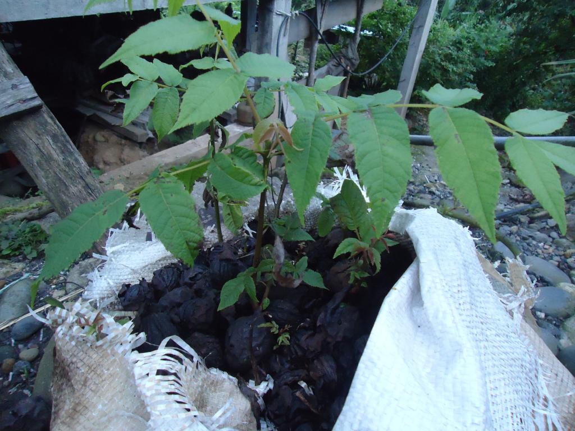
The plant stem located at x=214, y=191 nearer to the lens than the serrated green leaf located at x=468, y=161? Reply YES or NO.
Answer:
NO.
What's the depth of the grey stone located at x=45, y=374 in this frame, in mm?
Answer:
622 mm.
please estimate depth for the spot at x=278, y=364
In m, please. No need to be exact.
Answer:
0.54 m.
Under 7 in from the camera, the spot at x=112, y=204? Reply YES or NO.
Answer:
NO.
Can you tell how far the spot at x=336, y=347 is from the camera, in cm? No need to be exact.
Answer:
54 cm.
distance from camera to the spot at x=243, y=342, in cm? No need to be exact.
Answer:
53 cm.
